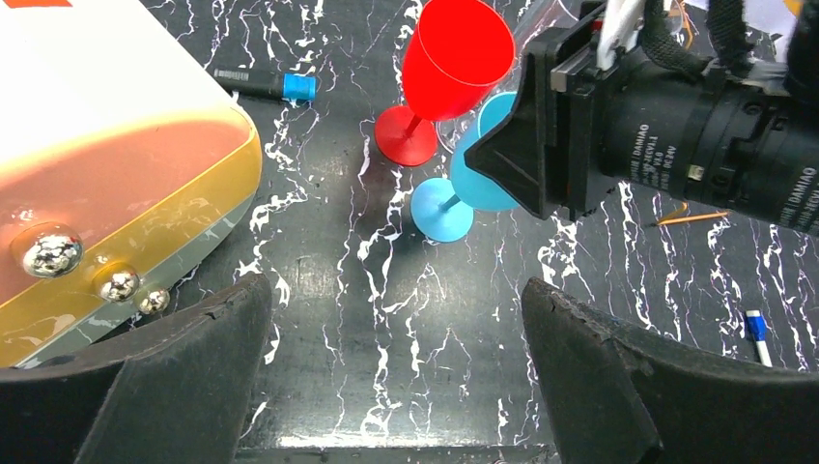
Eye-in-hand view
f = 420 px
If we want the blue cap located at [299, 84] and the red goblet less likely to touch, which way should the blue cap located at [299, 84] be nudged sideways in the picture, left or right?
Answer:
left
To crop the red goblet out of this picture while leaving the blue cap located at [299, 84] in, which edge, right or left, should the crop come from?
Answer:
right
